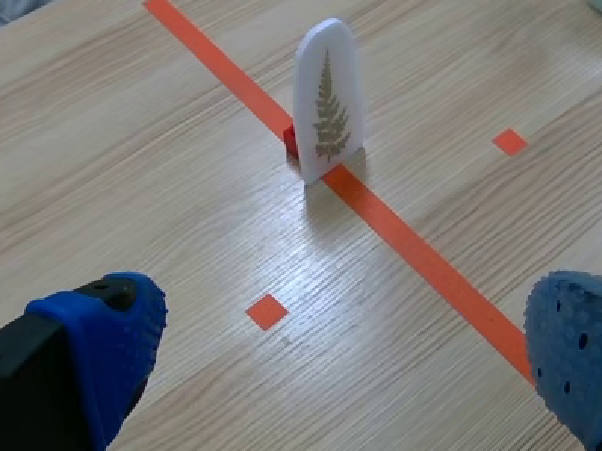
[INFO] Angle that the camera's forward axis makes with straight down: 35°
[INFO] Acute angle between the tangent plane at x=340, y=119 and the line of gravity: 4°
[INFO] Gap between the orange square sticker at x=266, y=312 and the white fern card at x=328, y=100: 8.7 cm
